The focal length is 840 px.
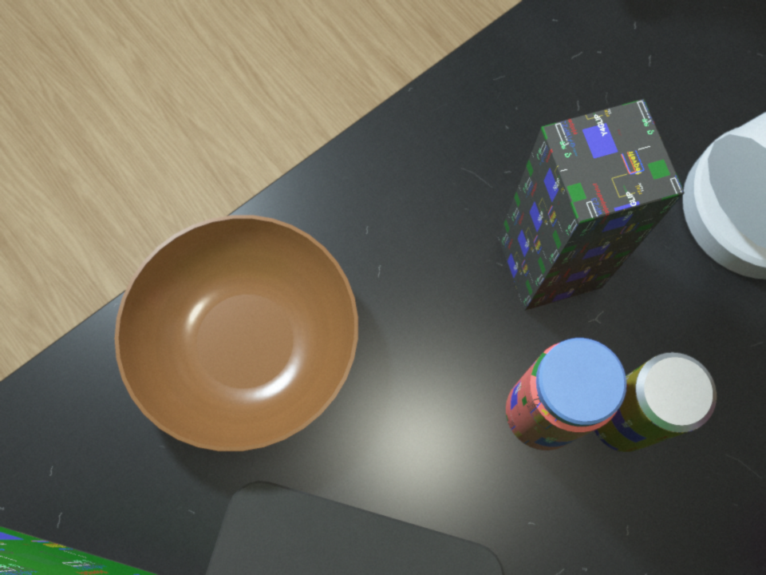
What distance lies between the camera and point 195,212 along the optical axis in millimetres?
1589

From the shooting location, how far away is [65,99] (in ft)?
5.44

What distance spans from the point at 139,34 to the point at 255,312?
119.1 cm

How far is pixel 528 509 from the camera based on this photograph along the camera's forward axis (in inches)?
26.11

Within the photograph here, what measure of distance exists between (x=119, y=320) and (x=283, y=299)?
133mm

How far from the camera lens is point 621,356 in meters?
0.70

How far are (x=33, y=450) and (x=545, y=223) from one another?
43.8cm

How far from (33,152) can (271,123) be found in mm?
459

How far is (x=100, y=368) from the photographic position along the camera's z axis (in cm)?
69.4

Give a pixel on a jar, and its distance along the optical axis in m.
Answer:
[566,394], 0.546 m

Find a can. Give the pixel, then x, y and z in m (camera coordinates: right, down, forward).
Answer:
(661,403), at (0.182, 0.076, 0.553)

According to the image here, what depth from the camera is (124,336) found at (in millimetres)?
660

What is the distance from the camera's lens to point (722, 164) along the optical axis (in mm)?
655

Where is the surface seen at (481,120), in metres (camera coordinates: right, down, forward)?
(0.089, -0.150, 0.761)

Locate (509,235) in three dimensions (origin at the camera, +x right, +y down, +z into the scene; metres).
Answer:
(0.103, -0.042, 0.688)

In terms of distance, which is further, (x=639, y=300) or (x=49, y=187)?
(x=49, y=187)

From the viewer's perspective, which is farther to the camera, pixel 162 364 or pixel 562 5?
pixel 562 5

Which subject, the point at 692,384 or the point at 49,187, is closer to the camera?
the point at 692,384

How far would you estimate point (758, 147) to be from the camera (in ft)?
1.98
